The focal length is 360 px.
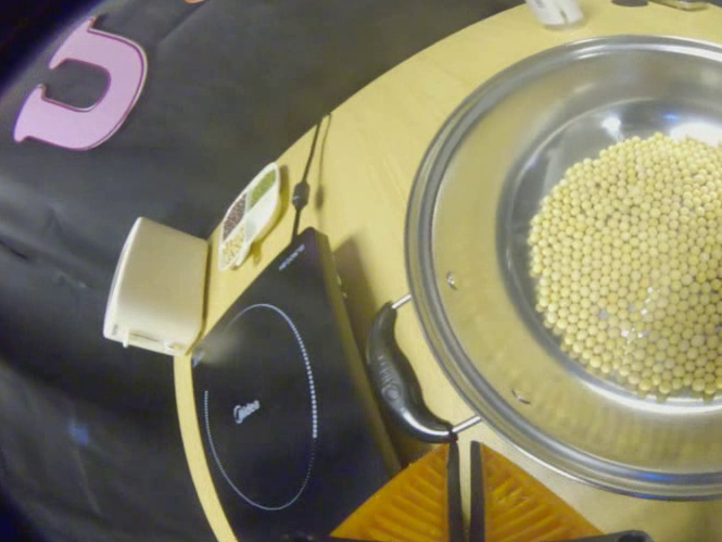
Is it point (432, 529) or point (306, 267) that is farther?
point (306, 267)

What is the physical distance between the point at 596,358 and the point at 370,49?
56.2 cm

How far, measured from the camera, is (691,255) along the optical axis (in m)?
0.128

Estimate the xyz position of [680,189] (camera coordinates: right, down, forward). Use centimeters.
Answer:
(18.5, -6.5, 13.9)

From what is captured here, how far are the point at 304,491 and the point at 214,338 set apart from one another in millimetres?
215

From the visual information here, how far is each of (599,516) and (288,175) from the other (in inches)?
22.98

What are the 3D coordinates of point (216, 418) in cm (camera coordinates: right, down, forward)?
(-15.8, 15.7, 30.3)

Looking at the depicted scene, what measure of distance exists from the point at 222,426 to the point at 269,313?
0.461ft

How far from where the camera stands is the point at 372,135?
16.52 inches

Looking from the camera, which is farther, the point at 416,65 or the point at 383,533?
the point at 416,65

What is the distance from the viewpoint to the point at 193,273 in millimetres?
555

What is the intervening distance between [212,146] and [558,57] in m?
0.536

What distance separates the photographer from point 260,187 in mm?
538

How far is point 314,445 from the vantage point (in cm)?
20.3

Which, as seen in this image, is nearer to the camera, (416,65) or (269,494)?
(269,494)

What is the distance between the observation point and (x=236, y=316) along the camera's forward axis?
332 millimetres

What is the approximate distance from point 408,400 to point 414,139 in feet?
0.981

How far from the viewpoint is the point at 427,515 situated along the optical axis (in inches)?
3.00

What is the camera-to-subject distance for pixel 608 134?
0.176 meters

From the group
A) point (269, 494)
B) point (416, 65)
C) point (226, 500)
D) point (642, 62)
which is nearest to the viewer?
point (642, 62)

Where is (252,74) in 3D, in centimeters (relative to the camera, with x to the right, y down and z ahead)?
(-19.6, -34.0, 44.1)

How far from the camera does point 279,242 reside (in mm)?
445

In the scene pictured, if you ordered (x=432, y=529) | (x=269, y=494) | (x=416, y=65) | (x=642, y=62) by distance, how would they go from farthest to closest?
(x=416, y=65) → (x=269, y=494) → (x=642, y=62) → (x=432, y=529)
